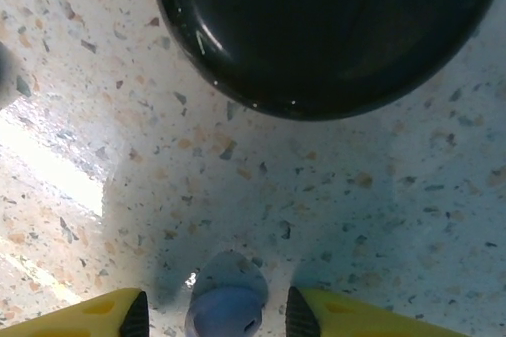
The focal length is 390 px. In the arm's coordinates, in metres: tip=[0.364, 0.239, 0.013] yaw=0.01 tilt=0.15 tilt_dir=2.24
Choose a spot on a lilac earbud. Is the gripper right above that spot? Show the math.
Lilac earbud: at (225, 312)
Where the gripper would land: (217, 306)
Gap right in the image ≈ 0.002 m
Gap up in the image ≈ 0.002 m
Image right, in the arm's axes = (cos(yaw), sin(yaw)) = (cos(0.01), sin(0.01)) = (1.000, 0.010)
Image up, in the arm's axes = (-sin(yaw), cos(yaw)) = (-0.010, 1.000)
Move = gap right × image right + gap up × image up = 0.002 × (1.000, 0.010) + 0.002 × (-0.010, 1.000) = (0.002, 0.002) m
Target = tip + move = (0.364, 0.239) + (0.002, 0.002) = (0.366, 0.241) m
Length of the move = √(0.002² + 0.002²) = 0.003 m
Lined up (within 0.02 m)? 0.003 < 0.02, so yes
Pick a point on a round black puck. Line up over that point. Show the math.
Round black puck: at (330, 7)
Where the gripper would land: (217, 306)
Gap right in the image ≈ 0.018 m
Gap up in the image ≈ 0.066 m
Image right, in the arm's axes = (cos(yaw), sin(yaw)) = (cos(0.01), sin(0.01)) = (1.000, 0.010)
Image up, in the arm's axes = (-sin(yaw), cos(yaw)) = (-0.010, 1.000)
Move = gap right × image right + gap up × image up = 0.018 × (1.000, 0.010) + 0.066 × (-0.010, 1.000) = (0.017, 0.066) m
Target = tip + move = (0.364, 0.239) + (0.017, 0.066) = (0.381, 0.305) m
Length of the move = √(0.017² + 0.066²) = 0.068 m
Lined up before moving (within 0.02 m)? 0.068 ≥ 0.02, so no
